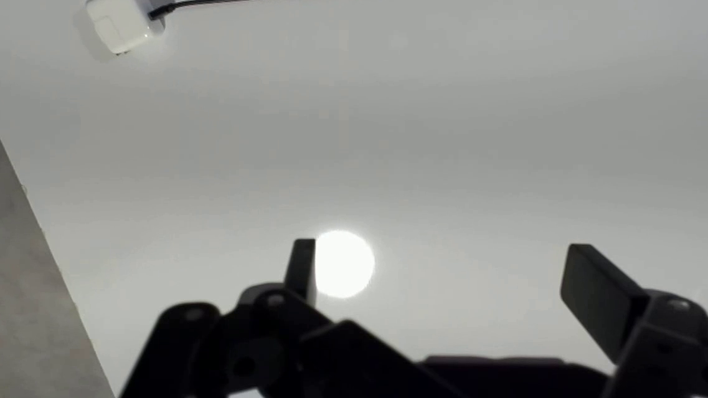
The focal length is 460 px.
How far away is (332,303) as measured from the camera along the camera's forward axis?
520mm

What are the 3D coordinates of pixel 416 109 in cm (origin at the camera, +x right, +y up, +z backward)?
(5.8, 8.2, -42.1)

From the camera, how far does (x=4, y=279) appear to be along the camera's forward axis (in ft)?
4.495

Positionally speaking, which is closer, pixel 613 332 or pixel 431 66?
pixel 613 332

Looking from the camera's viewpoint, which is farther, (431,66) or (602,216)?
(602,216)

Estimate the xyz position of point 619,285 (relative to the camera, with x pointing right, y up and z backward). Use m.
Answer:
(0.074, -0.024, -0.126)

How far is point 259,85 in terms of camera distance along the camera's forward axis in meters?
0.419

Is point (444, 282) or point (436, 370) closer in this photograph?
point (436, 370)

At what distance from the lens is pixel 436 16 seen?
38.9cm

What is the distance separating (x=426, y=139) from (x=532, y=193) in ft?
0.395

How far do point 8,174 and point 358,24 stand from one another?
1281 mm

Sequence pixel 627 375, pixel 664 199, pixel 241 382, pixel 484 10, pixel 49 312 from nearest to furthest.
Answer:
pixel 627 375 < pixel 241 382 < pixel 484 10 < pixel 664 199 < pixel 49 312

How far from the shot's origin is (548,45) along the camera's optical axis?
1.288 feet

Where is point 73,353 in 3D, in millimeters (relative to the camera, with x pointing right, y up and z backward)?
(-879, -485, -1440)

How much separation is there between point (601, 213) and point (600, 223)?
1.1 cm

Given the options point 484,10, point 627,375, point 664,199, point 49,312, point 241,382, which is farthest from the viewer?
point 49,312

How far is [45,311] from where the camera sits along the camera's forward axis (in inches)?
53.83

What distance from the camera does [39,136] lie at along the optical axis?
453 millimetres

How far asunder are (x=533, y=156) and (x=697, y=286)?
24.1 cm

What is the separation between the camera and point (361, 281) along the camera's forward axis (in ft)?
1.654

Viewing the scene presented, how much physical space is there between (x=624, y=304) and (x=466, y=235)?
1.152 feet

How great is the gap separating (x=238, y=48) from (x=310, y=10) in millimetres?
73

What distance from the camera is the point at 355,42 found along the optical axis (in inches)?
15.76
